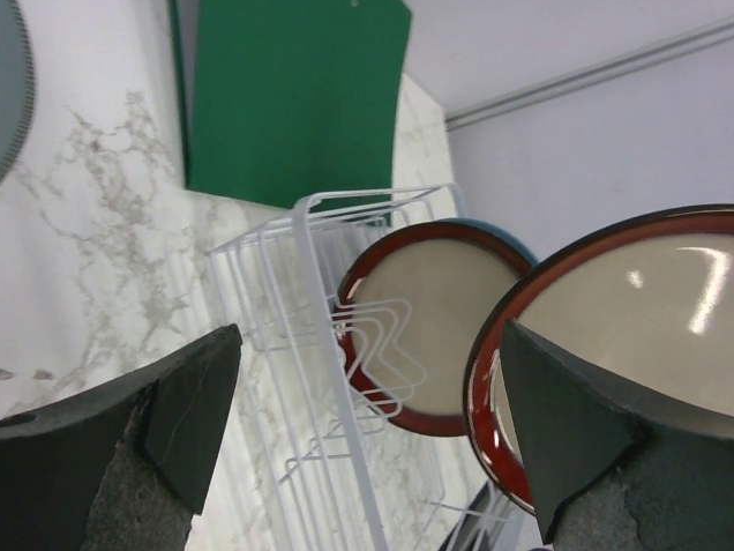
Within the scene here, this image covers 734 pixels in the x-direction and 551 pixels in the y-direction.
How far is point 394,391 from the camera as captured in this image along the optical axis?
0.433m

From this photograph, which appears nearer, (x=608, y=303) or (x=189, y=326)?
(x=608, y=303)

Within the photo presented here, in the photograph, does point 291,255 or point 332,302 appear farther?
point 332,302

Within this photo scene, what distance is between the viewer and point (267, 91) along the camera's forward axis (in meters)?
0.376

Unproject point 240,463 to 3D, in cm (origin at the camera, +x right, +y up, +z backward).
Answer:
(-9.2, -13.7, -32.8)

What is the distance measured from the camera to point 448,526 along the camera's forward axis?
61.6 centimetres

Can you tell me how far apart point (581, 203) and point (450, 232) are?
1.817 feet

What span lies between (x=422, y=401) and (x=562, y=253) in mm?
265

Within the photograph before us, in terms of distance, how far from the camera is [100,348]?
25.6 cm

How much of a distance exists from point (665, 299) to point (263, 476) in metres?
0.295

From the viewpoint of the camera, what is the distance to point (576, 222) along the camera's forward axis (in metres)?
0.842

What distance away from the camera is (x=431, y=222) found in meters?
0.403

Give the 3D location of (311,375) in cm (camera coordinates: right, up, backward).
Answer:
(-5.1, -9.2, -41.3)

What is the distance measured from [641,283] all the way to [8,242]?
306mm

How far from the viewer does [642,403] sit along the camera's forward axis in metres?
0.080

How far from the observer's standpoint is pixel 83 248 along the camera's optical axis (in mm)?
256

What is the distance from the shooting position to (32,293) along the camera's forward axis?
0.231 metres

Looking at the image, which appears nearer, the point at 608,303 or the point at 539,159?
the point at 608,303

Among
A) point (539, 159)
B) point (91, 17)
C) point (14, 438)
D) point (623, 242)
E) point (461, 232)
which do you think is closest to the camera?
point (14, 438)

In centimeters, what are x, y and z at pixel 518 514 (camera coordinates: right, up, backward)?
(30.8, -48.4, -90.2)

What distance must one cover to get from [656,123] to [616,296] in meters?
0.745

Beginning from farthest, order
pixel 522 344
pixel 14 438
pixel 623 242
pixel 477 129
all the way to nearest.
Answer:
pixel 477 129 → pixel 623 242 → pixel 522 344 → pixel 14 438

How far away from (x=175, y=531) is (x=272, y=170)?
328 mm
